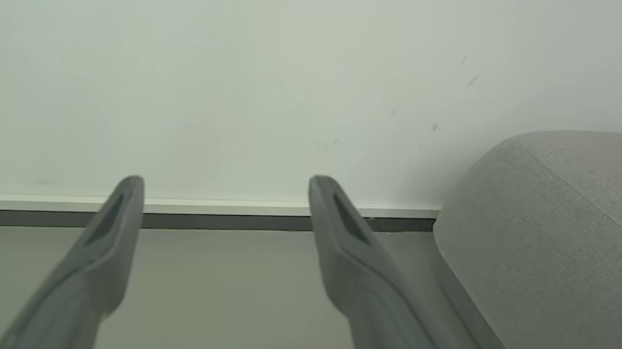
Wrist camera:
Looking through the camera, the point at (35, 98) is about 0.536 m away.
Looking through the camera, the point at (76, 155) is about 0.612 m away.
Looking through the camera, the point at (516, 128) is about 0.844 m away.
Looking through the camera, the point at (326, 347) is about 0.665 m away.
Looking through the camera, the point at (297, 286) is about 0.741 m away.
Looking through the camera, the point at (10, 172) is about 0.595 m away.
